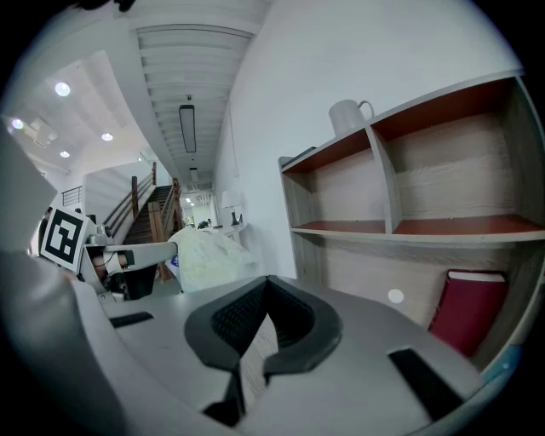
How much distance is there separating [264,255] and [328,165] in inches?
35.34

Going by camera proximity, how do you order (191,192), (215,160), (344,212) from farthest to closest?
(191,192) > (215,160) > (344,212)

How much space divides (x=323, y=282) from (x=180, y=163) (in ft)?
14.019

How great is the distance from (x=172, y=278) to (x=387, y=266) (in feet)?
8.968

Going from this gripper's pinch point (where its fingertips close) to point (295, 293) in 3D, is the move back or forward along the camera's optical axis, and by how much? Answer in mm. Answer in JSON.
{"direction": "back", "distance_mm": 31}

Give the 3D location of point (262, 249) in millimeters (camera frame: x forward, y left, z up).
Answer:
(1108, 80, -295)

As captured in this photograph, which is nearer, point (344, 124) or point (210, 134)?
point (344, 124)

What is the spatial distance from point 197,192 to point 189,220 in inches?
40.51

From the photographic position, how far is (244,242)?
163.3cm

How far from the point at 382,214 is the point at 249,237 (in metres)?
1.292

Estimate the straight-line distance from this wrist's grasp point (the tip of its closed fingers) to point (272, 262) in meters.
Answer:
0.937

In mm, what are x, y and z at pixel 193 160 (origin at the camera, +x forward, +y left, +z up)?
(3150, 2204, 1556)

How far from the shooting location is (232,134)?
1.445m

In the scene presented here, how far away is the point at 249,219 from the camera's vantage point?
4.225 feet

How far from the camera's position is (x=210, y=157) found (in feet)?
10.713

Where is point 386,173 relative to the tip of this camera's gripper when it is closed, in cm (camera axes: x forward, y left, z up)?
(7.8, -21.8, 13.1)

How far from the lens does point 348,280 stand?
0.409m

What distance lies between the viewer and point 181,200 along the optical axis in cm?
402.6

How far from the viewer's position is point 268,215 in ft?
2.965

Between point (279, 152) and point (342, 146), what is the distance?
449 millimetres

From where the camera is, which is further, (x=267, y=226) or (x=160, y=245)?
(x=267, y=226)

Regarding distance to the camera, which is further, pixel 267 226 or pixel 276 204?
pixel 267 226

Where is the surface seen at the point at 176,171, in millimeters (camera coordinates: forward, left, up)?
(3411, 3004, 1391)

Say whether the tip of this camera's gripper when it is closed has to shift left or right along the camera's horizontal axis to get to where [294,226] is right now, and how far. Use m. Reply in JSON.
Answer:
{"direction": "right", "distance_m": 0.089}

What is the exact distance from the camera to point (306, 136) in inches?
18.72

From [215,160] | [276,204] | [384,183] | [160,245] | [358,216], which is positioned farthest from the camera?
[215,160]

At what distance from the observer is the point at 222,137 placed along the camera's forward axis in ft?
6.589
